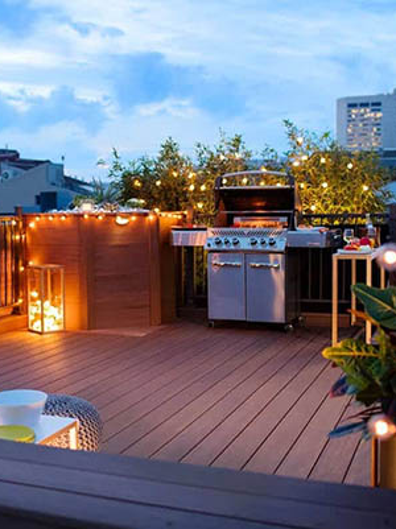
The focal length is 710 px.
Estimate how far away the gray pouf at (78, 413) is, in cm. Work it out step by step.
Opposite edges: (48, 394), (99, 446)
Actual span ≈ 33.1 cm
Span in the image = √((99 - 48)² + (446 - 394)²) = 73 px
Distance = focal length × actual span / span in the image = 710 × 33.1 / 73 = 321.9 cm
